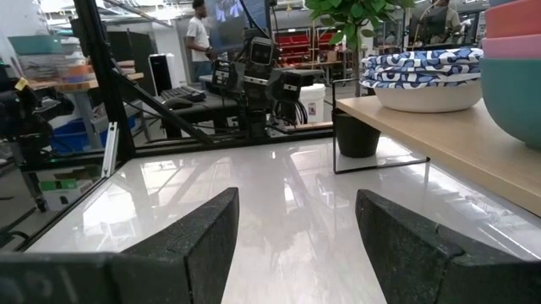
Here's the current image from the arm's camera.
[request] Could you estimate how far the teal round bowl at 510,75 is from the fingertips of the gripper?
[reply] Approximately 21.0 centimeters.
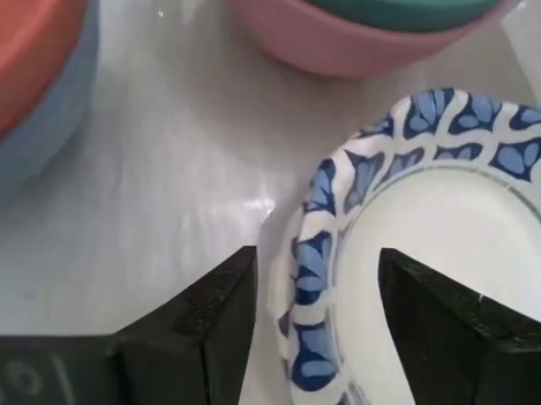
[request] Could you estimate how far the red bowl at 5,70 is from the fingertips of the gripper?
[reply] Approximately 9.0 centimeters.
